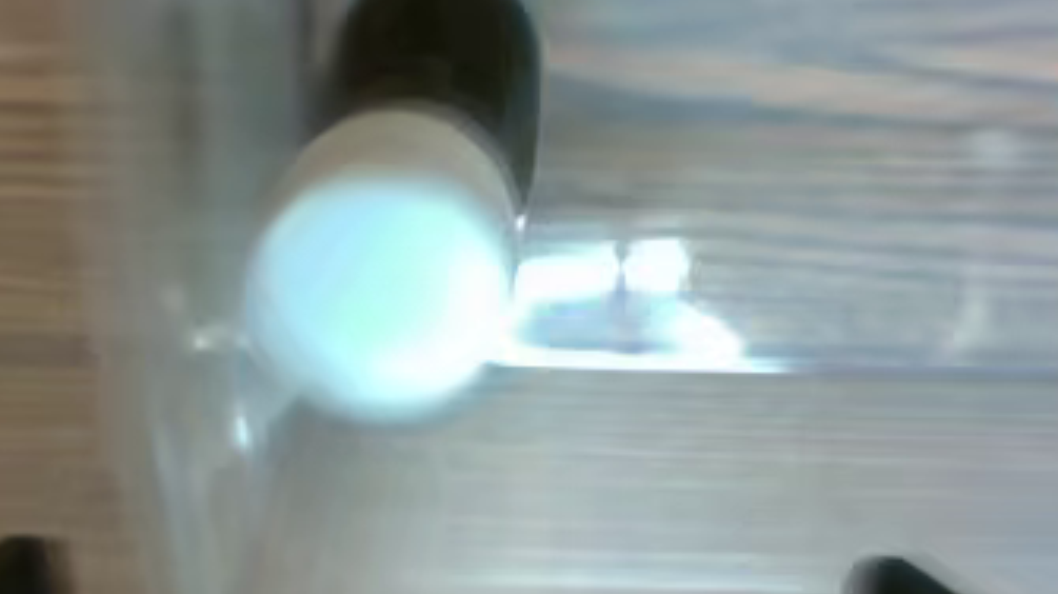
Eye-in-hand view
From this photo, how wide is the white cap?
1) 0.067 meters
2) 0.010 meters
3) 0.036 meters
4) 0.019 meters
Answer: 3
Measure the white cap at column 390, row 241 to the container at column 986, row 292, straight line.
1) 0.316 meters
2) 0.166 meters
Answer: 2
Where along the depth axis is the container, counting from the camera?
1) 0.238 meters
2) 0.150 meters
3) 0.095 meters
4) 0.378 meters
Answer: 1
